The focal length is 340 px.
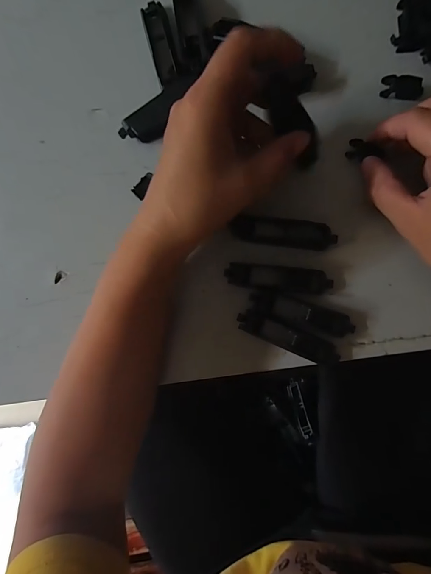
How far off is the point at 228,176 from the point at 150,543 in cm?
41.6

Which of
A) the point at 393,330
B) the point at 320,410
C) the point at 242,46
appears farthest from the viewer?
the point at 320,410

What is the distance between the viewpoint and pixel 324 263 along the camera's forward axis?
24.5 centimetres

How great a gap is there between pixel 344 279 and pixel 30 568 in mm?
258

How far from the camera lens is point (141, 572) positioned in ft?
1.66

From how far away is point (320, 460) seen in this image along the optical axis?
1.294ft

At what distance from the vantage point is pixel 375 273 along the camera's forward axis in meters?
0.24

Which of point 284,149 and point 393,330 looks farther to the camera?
point 393,330

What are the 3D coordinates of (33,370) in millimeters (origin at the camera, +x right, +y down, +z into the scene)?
(-145, 67, 268)

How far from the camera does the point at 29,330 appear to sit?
10.37 inches

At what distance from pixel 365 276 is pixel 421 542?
0.29 meters

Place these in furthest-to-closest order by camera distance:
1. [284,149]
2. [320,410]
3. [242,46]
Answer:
[320,410], [284,149], [242,46]

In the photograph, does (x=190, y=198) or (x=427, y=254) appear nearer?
(x=190, y=198)

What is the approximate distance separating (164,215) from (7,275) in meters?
0.15

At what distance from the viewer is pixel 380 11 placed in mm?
248

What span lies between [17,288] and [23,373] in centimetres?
6.9

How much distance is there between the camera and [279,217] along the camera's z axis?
24.0cm

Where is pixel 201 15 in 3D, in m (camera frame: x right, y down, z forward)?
(-0.010, -0.202, 0.249)

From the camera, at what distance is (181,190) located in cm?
18.0

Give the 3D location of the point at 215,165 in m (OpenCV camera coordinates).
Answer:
(0.000, -0.065, 0.179)

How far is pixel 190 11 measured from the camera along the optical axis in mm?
247

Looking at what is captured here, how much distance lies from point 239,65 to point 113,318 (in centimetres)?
15.2

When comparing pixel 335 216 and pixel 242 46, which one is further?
pixel 335 216
